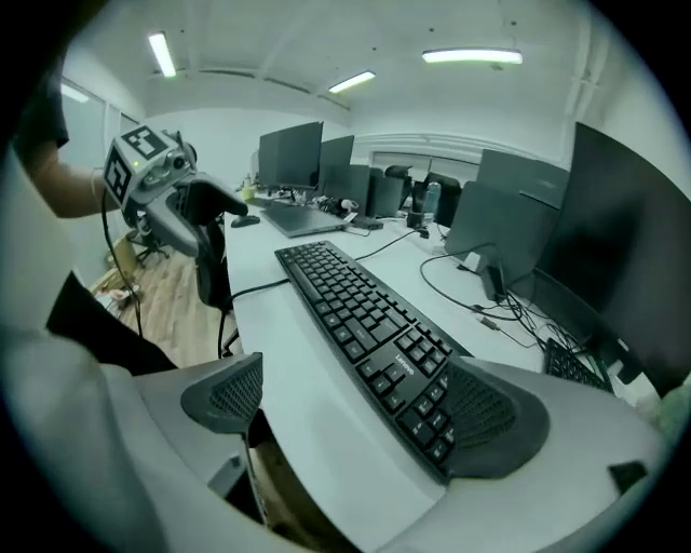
Tell me the distance from the viewpoint to the surface at x=411, y=239.
0.573 m
How far is the surface at x=366, y=363 to the surface at x=418, y=399?
0.064 m
How long would a straight line from the surface at x=357, y=301 to the surface at x=306, y=389 be?
0.134 m
